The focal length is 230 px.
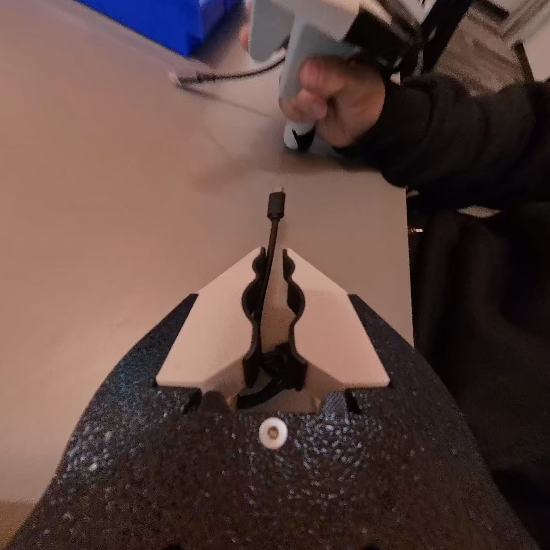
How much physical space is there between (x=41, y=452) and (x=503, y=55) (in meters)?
4.15

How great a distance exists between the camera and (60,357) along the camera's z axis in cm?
14.8

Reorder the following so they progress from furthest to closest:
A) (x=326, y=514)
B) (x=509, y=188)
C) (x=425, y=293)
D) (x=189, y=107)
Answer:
(x=509, y=188), (x=425, y=293), (x=189, y=107), (x=326, y=514)

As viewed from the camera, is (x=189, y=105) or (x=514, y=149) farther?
(x=514, y=149)

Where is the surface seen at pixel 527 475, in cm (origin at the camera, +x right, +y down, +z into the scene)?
(20.5, 16.3, 18.7)

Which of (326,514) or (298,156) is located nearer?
(326,514)

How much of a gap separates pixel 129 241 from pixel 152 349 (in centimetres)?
13.9

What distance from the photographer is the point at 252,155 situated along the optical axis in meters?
0.23

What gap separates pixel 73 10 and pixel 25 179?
19.5cm

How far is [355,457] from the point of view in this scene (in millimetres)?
47

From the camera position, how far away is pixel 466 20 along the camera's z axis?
2413mm

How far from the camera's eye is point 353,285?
8.81 inches

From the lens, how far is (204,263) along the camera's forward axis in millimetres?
191

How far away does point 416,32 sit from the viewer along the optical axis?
15.6 cm

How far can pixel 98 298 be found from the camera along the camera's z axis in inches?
6.41

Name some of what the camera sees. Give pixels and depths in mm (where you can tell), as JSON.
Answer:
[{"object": "desk", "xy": [104, 208], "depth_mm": 181}, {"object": "blue bin", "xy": [166, 23], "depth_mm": 221}, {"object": "thin black cable", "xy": [272, 238]}]

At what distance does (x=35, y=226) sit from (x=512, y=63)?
4095mm

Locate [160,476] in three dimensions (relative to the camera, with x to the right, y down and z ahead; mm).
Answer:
(-22, 38, 44)
